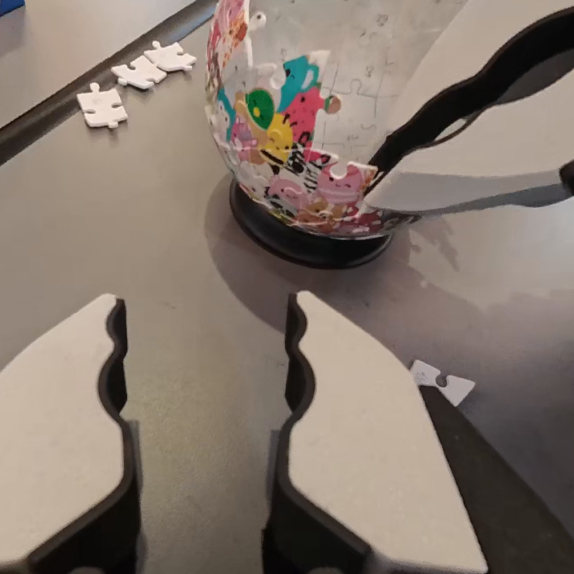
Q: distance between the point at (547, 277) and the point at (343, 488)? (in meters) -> 0.234
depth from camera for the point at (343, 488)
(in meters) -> 0.070
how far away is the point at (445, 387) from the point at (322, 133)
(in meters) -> 0.118
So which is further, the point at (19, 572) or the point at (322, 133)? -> point at (322, 133)
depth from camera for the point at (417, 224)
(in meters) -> 0.271
